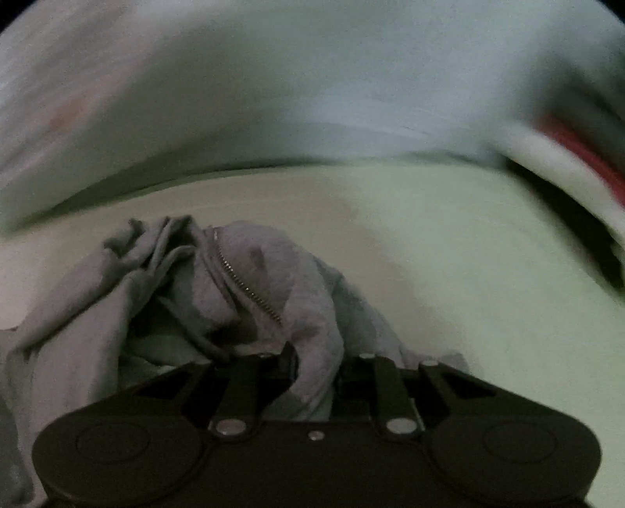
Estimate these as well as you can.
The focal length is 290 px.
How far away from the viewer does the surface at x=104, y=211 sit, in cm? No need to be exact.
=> 31
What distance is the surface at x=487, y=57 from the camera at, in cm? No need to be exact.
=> 23
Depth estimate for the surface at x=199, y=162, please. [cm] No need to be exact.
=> 32
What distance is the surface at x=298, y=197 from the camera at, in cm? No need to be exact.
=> 30
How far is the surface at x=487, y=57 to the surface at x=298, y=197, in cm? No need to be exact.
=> 29
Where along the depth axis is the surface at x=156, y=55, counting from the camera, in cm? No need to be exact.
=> 19
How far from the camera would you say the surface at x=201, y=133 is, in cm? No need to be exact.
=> 29
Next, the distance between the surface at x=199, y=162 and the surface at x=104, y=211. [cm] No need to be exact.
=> 15
